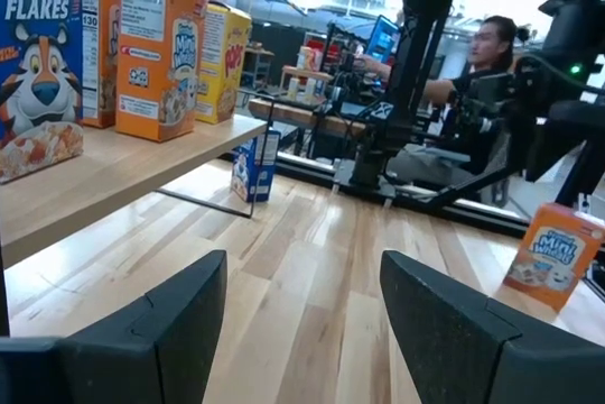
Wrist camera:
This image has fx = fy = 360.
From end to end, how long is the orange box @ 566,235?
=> About 12.9cm
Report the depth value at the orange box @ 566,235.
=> About 46.7cm
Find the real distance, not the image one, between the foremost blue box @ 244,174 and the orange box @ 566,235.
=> About 46.0cm
